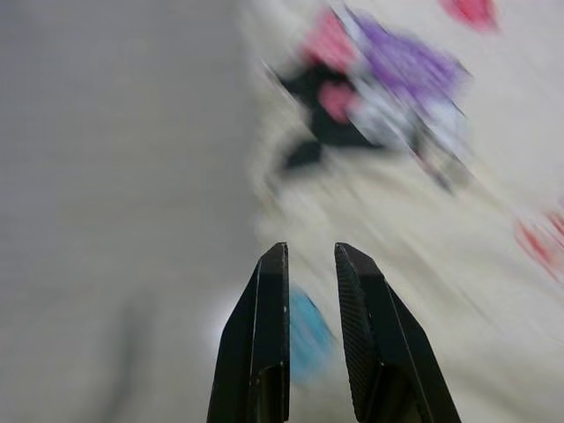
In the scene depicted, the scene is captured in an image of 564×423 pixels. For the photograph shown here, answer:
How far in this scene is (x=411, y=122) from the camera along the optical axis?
0.34 meters

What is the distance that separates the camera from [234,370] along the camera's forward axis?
0.07m

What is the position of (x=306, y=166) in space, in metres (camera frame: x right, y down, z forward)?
(0.024, -0.040, 0.354)

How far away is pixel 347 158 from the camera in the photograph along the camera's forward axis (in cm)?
33.5

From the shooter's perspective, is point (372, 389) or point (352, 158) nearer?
point (372, 389)

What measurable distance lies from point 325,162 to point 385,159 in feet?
0.18

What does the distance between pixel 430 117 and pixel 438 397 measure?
328 millimetres

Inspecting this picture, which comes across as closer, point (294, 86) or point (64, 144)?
point (294, 86)

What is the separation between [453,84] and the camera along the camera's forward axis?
370 millimetres

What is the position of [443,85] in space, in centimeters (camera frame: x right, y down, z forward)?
(16.6, -12.6, 36.8)

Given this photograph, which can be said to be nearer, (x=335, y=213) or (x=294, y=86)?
(x=335, y=213)

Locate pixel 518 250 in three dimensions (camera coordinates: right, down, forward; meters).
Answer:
(0.186, 0.034, 0.282)

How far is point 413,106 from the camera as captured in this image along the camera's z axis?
0.35m

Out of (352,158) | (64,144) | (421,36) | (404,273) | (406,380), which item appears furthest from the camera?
(64,144)

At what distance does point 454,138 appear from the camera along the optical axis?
0.34 metres

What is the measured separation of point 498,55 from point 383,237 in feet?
0.89

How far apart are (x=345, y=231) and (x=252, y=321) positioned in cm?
24.3

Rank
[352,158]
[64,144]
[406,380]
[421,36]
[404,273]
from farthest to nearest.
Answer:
[64,144] → [421,36] → [352,158] → [404,273] → [406,380]

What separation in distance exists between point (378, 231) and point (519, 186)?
0.14 m

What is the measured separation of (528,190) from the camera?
0.31 metres

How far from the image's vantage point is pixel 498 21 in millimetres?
421

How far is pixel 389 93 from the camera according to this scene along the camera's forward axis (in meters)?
0.36

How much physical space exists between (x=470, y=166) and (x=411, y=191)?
0.06 m
